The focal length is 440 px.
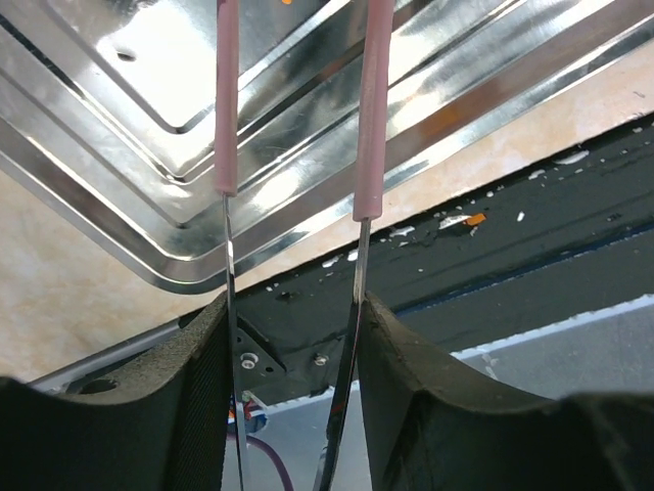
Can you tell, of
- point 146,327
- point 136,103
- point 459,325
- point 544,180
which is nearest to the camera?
point 136,103

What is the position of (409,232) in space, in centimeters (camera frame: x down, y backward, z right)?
(-0.7, -26.2, 4.7)

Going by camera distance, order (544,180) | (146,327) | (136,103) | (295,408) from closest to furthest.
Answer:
(136,103)
(544,180)
(146,327)
(295,408)

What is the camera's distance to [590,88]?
209 mm

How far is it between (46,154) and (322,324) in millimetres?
202

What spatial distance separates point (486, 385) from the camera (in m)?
0.08

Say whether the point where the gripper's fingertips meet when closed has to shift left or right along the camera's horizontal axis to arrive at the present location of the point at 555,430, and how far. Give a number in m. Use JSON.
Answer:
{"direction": "right", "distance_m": 0.033}

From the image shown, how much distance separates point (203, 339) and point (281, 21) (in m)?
0.15

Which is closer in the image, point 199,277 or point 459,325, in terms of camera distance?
point 199,277

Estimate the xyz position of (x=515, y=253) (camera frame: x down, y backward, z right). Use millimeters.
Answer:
(5, -269, 111)

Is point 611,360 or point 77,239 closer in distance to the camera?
point 77,239

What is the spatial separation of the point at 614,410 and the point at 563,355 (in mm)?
324

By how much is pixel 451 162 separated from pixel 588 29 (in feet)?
0.26

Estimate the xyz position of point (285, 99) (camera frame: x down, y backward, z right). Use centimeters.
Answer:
(-7.1, -21.3, -2.0)

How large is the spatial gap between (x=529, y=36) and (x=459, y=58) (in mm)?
29

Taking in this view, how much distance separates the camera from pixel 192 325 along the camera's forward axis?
0.362 ft

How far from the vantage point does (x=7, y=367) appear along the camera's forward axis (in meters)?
0.37

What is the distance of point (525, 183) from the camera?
0.24 metres

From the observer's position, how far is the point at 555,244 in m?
0.26

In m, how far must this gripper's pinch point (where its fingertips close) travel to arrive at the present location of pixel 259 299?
0.16

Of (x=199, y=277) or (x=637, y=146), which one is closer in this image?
(x=637, y=146)

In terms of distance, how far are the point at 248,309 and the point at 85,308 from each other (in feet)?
0.41

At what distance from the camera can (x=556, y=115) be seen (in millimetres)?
217

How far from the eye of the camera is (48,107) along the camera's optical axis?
21.6 centimetres

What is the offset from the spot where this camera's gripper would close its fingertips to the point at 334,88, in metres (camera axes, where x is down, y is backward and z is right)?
(-0.094, -0.061, 0.013)

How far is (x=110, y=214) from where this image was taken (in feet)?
0.84

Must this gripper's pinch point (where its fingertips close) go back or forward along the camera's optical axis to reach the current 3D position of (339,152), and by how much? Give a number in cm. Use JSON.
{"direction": "forward", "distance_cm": 8.1}
